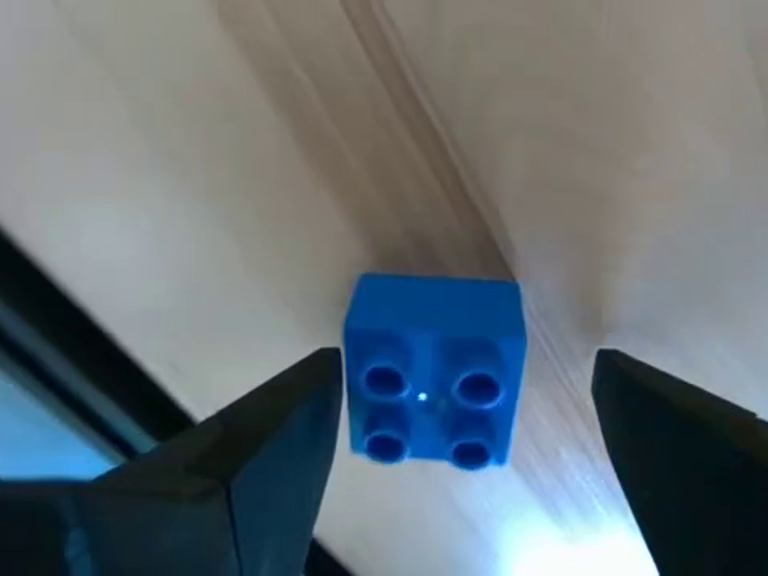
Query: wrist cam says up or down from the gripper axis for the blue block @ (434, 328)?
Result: up
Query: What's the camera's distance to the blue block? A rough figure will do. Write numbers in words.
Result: nine centimetres
